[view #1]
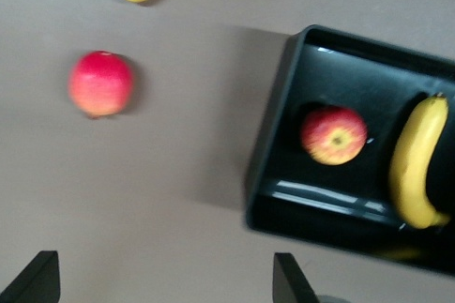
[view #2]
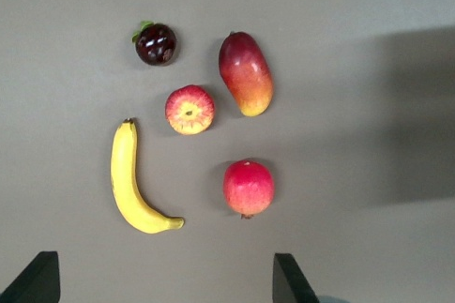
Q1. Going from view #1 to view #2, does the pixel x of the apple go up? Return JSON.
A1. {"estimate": "no"}

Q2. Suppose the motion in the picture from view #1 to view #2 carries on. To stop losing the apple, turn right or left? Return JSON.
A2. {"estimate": "left"}

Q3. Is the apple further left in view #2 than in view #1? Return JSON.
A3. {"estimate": "yes"}

